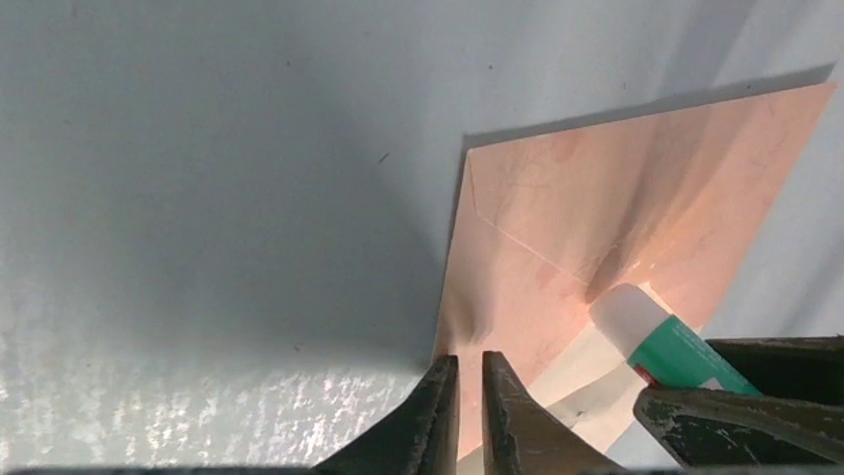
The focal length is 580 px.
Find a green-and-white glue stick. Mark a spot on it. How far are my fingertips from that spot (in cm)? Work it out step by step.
Where the fingertips would meet: at (465, 366), depth ~ 14.9 cm
Green-and-white glue stick: at (658, 339), depth ~ 15.8 cm
Ahead = object depth - fingertip depth = 15.8 - 14.9 = 0.9 cm
Right of the fingertips ~ 5.2 cm
Down from the fingertips ~ -0.6 cm
Straight-line distance = sqrt(ahead**2 + right**2 + down**2) = sqrt(0.9**2 + 5.2**2 + (-0.6)**2) = 5.3 cm
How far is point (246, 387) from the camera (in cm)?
11.1
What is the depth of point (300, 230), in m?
0.10
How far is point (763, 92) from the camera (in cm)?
17.5
